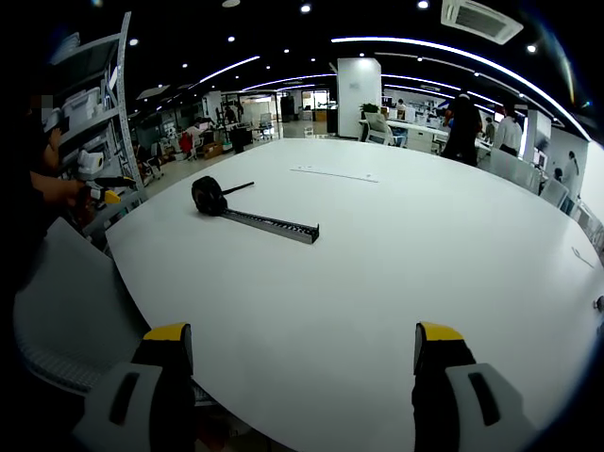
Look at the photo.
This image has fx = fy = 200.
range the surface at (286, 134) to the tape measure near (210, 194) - 539.7 centimeters
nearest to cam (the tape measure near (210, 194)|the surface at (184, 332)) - the surface at (184, 332)
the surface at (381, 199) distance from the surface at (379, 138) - 267.4 centimeters
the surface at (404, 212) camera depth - 39.7 centimeters
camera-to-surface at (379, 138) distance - 258.8 centimeters
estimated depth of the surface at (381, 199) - 45.0 centimeters
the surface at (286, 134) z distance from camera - 508.3 centimeters
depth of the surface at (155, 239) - 36.8 centimeters
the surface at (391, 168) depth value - 64.4 centimeters
